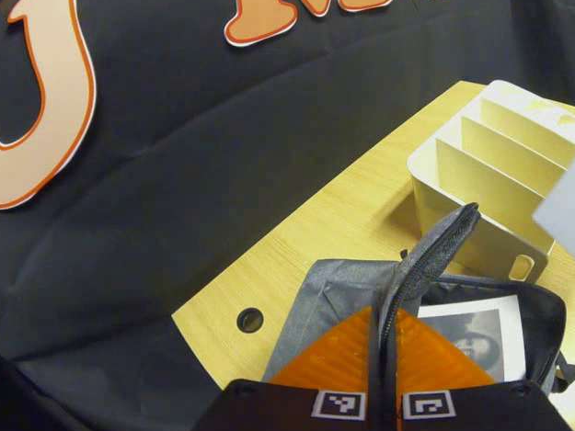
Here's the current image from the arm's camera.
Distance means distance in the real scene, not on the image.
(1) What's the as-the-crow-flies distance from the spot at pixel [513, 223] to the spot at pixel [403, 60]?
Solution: The direct distance between the spot at pixel [513, 223] and the spot at pixel [403, 60] works out to 48.2 cm.
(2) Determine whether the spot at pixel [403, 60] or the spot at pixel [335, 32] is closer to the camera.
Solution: The spot at pixel [403, 60] and the spot at pixel [335, 32] differ in depth, and the closer of them is the spot at pixel [335, 32].
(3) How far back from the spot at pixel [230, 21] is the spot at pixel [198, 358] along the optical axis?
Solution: The spot at pixel [198, 358] is farther from the camera than the spot at pixel [230, 21] by 19.0 cm.
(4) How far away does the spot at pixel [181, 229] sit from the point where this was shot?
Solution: The z-distance from the camera to the spot at pixel [181, 229] is 49.1 cm.
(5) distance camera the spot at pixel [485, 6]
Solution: The scene depth at the spot at pixel [485, 6] is 56.2 cm.
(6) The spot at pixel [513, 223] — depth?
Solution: The spot at pixel [513, 223] is at a depth of 35.6 cm.
